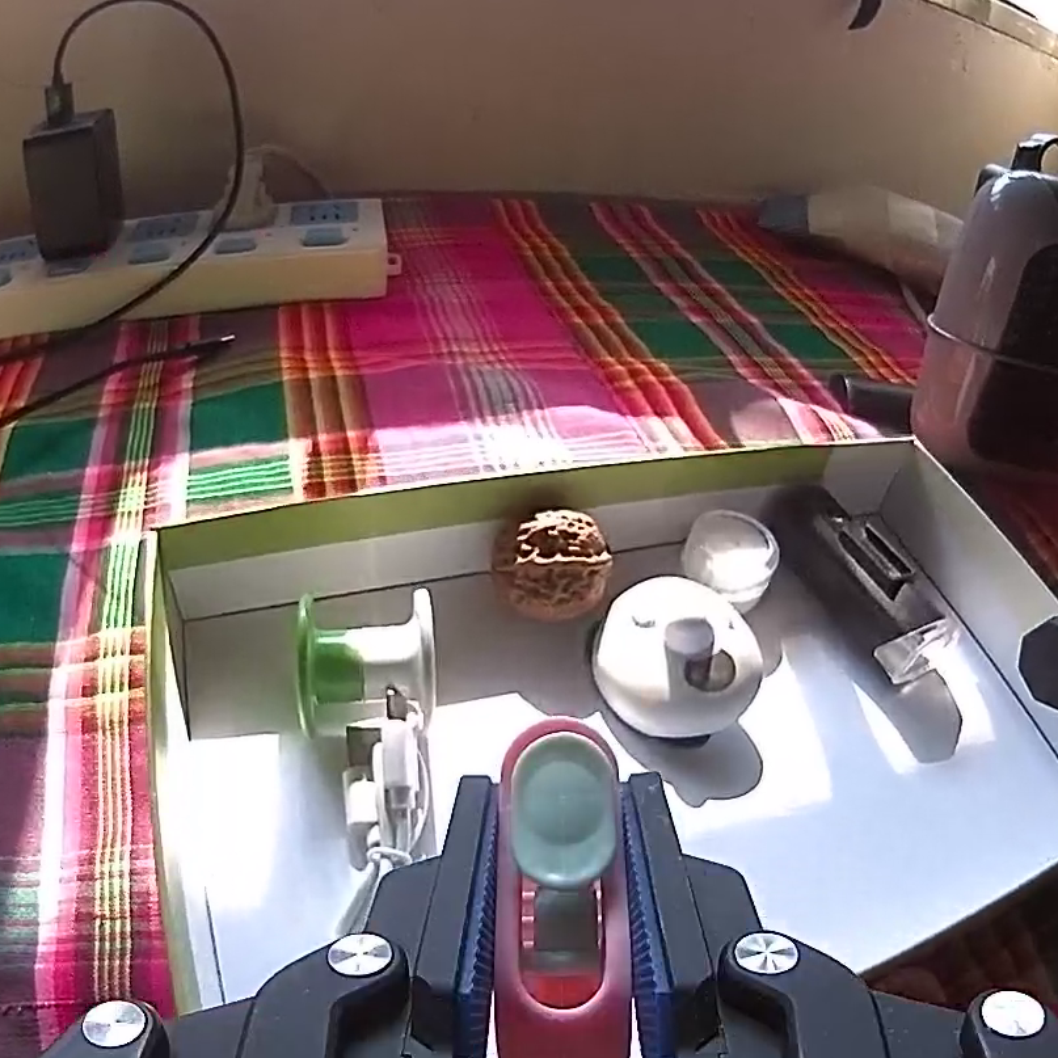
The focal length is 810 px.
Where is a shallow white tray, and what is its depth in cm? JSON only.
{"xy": [951, 842], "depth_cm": 18.8}
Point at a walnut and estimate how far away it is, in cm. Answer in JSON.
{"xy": [553, 561], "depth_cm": 20.5}
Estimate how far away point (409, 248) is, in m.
0.40
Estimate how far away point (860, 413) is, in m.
0.33
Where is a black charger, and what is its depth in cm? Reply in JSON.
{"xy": [72, 185], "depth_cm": 28.3}
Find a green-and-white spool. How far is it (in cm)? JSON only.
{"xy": [362, 665], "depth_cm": 17.3}
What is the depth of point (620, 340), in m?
0.35
